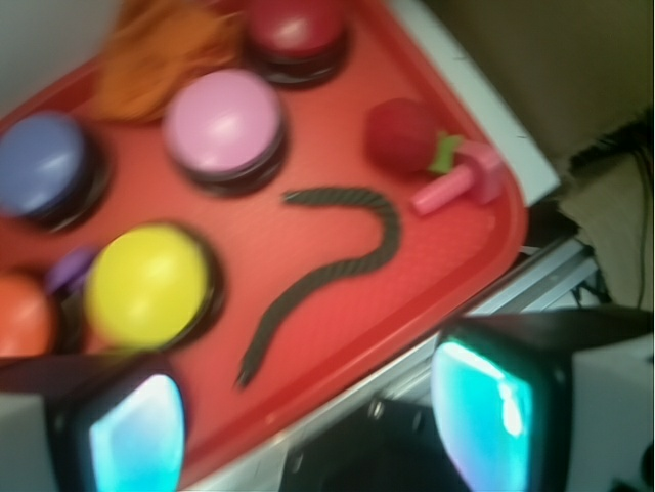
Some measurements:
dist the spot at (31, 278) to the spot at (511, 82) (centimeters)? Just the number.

39.3

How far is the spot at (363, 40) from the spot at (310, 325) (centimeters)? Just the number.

23.3

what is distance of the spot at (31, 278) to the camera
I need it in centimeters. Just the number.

22.1

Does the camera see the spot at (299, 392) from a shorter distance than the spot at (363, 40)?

Yes

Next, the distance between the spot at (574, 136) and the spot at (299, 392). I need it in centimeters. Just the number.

27.7

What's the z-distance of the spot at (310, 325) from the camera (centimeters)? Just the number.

23.9

